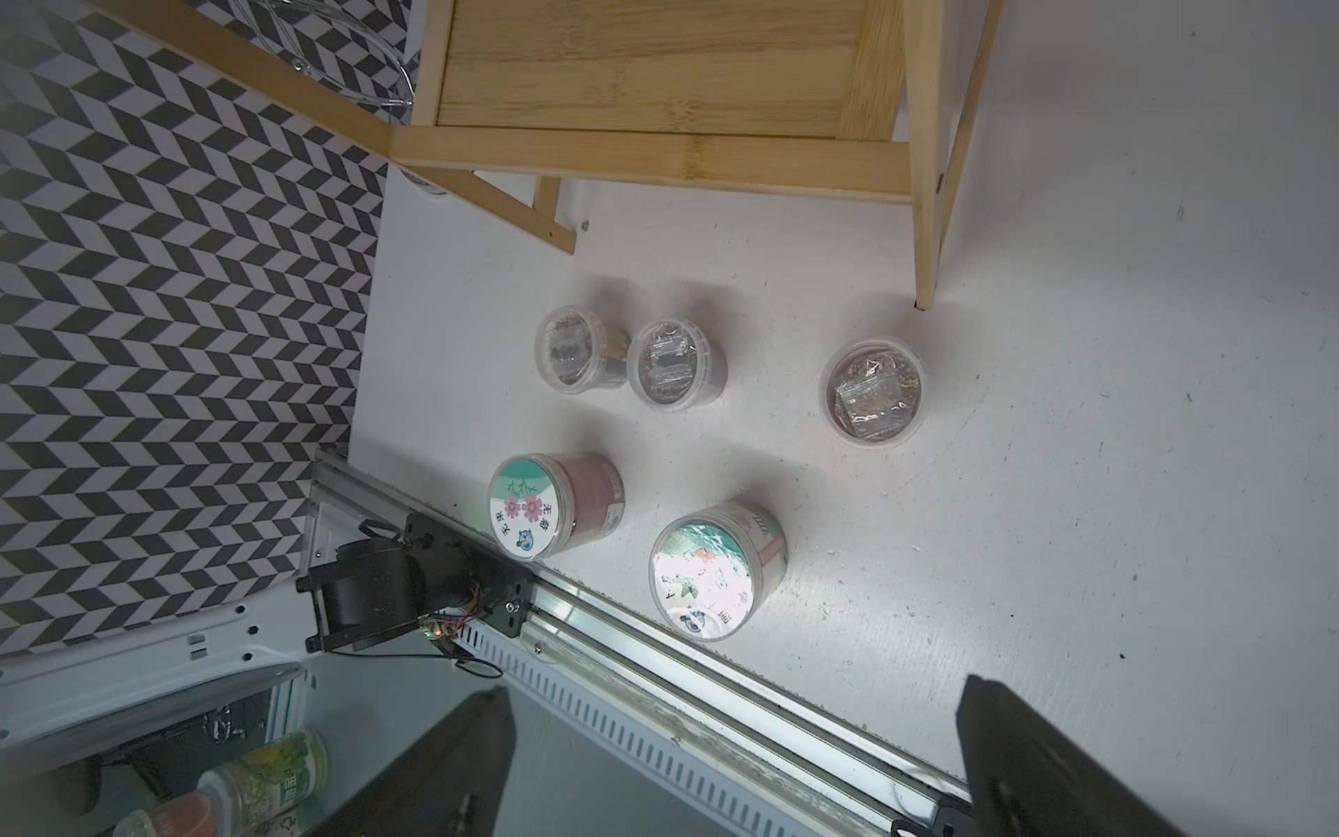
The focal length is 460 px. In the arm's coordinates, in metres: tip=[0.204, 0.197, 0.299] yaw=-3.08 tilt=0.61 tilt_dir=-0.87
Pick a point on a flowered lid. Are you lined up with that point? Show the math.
Flowered lid: at (523, 492)
Going straight down, the gripper lands at: (856, 516)
Offset right in the image ≈ -0.248 m
Offset up in the image ≈ 0.014 m
Image right, in the arm's axes = (cos(yaw), sin(yaw)) = (cos(-3.08), sin(-3.08)) = (-0.998, -0.062)
Image up, in the arm's axes = (-sin(yaw), cos(yaw)) = (0.062, -0.998)
Move = offset right × image right + offset up × image up = -0.248 × (-0.998, -0.062) + 0.014 × (0.062, -0.998) = (0.248, 0.001) m
New position = tip + move = (0.204, 0.197) + (0.248, 0.001) = (0.452, 0.198) m
Distance to move = √(0.248² + 0.001²) = 0.248 m
Lined up (within 0.02 m)? 0.248 ≥ 0.02, so no
